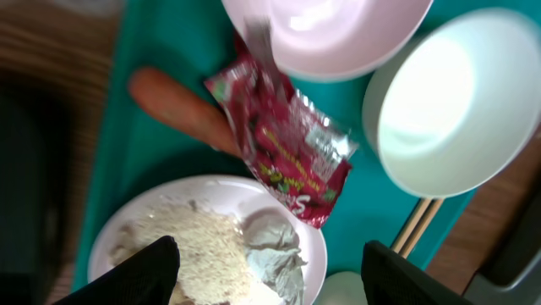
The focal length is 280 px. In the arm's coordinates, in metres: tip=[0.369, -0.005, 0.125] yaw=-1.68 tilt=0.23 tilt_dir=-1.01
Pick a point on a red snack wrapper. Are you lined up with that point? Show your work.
Red snack wrapper: pixel (297, 151)
Spot straight below the gripper: (246, 164)
Gap right in the image ≈ 0.034 m
Gap up in the image ≈ 0.007 m
Image right, in the arm's axes = (cos(yaw), sin(yaw)) = (cos(-1.68), sin(-1.68)) = (-0.109, -0.994)
Image up, in the arm's axes = (-sin(yaw), cos(yaw)) = (0.994, -0.109)
Move = gap right · image right + gap up · image up = 0.034 · (-0.109, -0.994) + 0.007 · (0.994, -0.109) = (0.003, -0.035) m
Target = tip + move = (0.369, -0.005) + (0.003, -0.035) = (0.372, -0.040) m
Length of the move = √(0.003² + (-0.035)²) = 0.035 m
Lined up (within 0.02 m)? 0.035 ≥ 0.02, so no
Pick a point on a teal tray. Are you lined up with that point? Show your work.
Teal tray: pixel (175, 38)
Spot straight below the gripper: (246, 164)
Gap right in the image ≈ -0.041 m
Gap up in the image ≈ 0.077 m
Image right, in the arm's axes = (cos(yaw), sin(yaw)) = (cos(-1.68), sin(-1.68)) = (-0.109, -0.994)
Image up, in the arm's axes = (-sin(yaw), cos(yaw)) = (0.994, -0.109)
Move = gap right · image right + gap up · image up = -0.041 · (-0.109, -0.994) + 0.077 · (0.994, -0.109) = (0.081, 0.032) m
Target = tip + move = (0.369, -0.005) + (0.081, 0.032) = (0.450, 0.027) m
Length of the move = √(0.081² + 0.032²) = 0.087 m
Lined up (within 0.02 m)? 0.087 ≥ 0.02, so no
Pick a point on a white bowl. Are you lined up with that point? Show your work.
White bowl: pixel (451, 107)
Spot straight below the gripper: (246, 164)
Gap right in the image ≈ 0.170 m
Gap up in the image ≈ 0.031 m
Image right, in the arm's axes = (cos(yaw), sin(yaw)) = (cos(-1.68), sin(-1.68)) = (-0.109, -0.994)
Image up, in the arm's axes = (-sin(yaw), cos(yaw)) = (0.994, -0.109)
Move = gap right · image right + gap up · image up = 0.170 · (-0.109, -0.994) + 0.031 · (0.994, -0.109) = (0.012, -0.172) m
Target = tip + move = (0.369, -0.005) + (0.012, -0.172) = (0.381, -0.177) m
Length of the move = √(0.012² + (-0.172)²) = 0.172 m
Lined up (within 0.02 m)? 0.172 ≥ 0.02, so no
